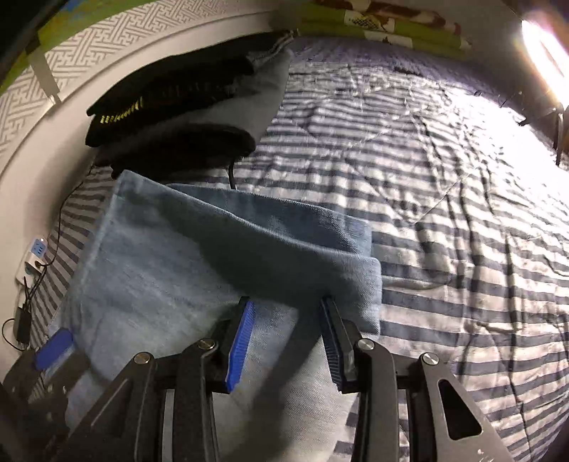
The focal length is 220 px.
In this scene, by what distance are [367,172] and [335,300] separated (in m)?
0.12

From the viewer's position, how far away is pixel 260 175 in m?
0.20

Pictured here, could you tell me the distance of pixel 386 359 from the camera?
0.216ft

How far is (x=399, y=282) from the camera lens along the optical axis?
0.13 meters

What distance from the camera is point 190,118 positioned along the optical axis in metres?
0.15

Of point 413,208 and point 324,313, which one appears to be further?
point 413,208

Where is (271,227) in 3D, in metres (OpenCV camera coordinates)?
(-0.009, -0.012, 0.152)

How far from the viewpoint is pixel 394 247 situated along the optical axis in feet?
0.47

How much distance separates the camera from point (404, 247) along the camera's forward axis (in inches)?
5.60

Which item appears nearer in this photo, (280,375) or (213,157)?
(280,375)

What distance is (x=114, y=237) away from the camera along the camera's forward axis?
0.15 meters

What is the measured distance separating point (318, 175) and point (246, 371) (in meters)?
0.17

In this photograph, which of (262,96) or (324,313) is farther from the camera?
(262,96)

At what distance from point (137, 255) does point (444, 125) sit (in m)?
0.39

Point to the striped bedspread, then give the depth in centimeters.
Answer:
[444, 149], 18.5 centimeters

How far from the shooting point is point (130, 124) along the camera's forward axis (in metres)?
0.16

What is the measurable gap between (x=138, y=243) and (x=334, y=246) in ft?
0.48

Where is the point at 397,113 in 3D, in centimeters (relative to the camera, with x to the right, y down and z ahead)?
(15.4, -17.8, 22.8)
